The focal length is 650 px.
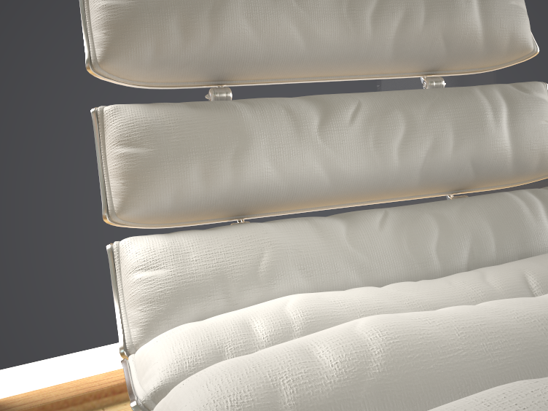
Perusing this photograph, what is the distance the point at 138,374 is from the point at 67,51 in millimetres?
736

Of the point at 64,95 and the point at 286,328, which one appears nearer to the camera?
the point at 286,328

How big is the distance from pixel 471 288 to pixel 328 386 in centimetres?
26

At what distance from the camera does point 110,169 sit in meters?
0.65

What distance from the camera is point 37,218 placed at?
43.4 inches

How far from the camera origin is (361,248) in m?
0.63

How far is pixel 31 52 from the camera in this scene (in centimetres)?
107

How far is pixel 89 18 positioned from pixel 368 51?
12.3 inches

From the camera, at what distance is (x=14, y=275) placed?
1095 mm

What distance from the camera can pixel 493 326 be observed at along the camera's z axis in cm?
39

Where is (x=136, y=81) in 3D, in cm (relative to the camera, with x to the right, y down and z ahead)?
(-15, -14, 71)

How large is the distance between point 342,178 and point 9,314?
683 mm

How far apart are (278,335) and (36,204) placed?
73 cm

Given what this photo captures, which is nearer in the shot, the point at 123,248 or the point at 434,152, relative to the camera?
the point at 123,248

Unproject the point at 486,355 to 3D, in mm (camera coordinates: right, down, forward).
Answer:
(122, 87, 369)

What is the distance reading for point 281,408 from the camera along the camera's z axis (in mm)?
331

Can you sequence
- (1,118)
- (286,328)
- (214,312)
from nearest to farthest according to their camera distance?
1. (286,328)
2. (214,312)
3. (1,118)

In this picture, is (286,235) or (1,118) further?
(1,118)

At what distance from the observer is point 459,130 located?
72 cm

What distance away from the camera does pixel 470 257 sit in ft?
2.16

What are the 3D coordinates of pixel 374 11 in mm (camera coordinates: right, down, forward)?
(117, -225, 737)

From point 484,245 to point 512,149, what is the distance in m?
0.15

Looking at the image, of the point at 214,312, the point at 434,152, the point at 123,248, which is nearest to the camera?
the point at 214,312
